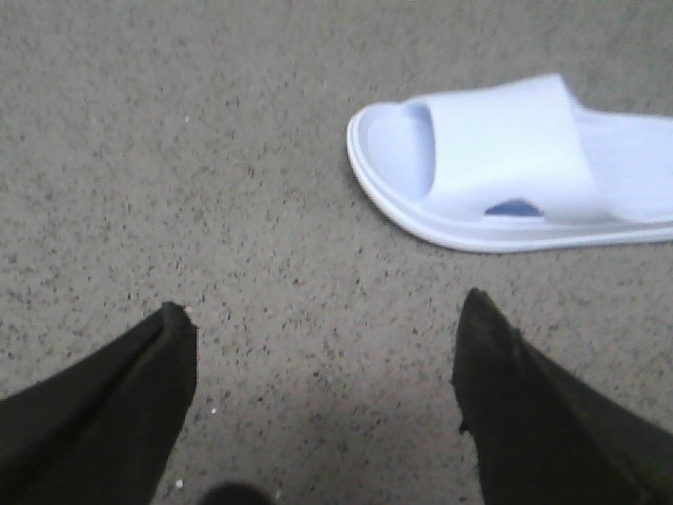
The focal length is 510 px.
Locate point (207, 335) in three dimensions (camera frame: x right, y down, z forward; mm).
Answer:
(-65, 53, 259)

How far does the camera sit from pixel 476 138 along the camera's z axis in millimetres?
281

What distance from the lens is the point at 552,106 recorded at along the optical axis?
0.277 metres

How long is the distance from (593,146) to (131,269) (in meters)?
0.269

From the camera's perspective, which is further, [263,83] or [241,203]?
[263,83]

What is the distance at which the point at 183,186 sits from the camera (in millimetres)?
308

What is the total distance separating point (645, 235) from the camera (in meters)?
0.290

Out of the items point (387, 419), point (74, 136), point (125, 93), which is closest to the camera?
point (387, 419)

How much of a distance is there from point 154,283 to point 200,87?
0.488 ft

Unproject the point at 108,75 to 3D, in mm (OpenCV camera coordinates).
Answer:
(-156, -105, 356)

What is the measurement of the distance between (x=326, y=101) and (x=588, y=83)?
18.8 cm

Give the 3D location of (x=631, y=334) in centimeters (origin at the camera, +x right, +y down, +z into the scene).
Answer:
(15.3, 5.4, 27.0)

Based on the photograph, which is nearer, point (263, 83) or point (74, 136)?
point (74, 136)

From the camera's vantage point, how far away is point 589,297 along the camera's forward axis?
281mm

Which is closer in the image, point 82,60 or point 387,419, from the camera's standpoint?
point 387,419

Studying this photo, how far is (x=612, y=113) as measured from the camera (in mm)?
356

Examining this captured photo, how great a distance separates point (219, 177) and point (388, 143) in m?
0.104

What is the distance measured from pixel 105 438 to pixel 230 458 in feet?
0.557

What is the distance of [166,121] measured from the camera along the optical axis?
335 mm

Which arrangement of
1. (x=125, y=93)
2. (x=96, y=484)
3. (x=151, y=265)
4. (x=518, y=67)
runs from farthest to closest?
1. (x=518, y=67)
2. (x=125, y=93)
3. (x=151, y=265)
4. (x=96, y=484)

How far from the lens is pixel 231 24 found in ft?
1.291

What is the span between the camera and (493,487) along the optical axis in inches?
3.89

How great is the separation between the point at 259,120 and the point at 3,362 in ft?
0.642
